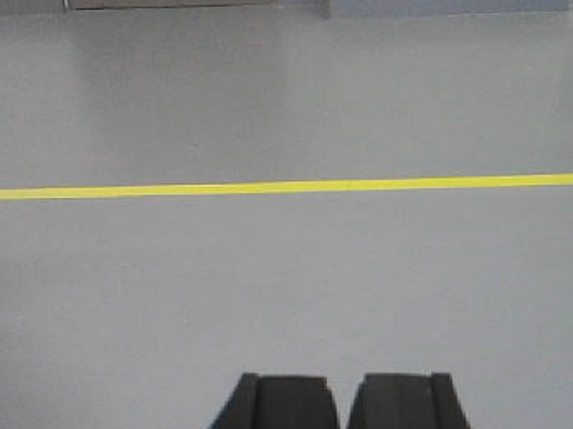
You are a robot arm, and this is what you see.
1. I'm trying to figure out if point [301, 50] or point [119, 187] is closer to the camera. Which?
point [119, 187]
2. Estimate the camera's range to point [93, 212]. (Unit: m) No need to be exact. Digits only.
2.0
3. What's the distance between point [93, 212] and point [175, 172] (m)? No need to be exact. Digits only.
0.3
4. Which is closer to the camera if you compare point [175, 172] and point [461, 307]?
point [461, 307]
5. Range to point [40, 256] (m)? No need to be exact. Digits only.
1.9
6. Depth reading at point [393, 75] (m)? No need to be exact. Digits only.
2.7
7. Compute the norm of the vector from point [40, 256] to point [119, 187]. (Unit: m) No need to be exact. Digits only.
0.3
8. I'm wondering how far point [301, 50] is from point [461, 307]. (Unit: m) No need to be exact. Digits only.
1.6
